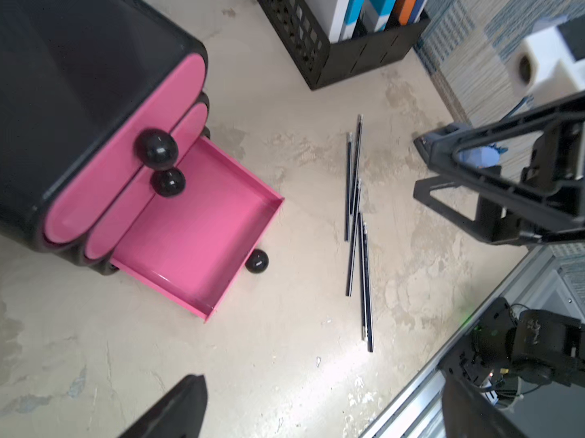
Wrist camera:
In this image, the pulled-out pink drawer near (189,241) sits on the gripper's left.
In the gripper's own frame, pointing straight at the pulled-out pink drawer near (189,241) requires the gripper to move down.
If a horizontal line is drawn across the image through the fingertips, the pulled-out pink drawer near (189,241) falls above it.
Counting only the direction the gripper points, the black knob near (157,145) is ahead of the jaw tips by 5.9 inches.
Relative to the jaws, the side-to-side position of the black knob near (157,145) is 5.1 inches left.
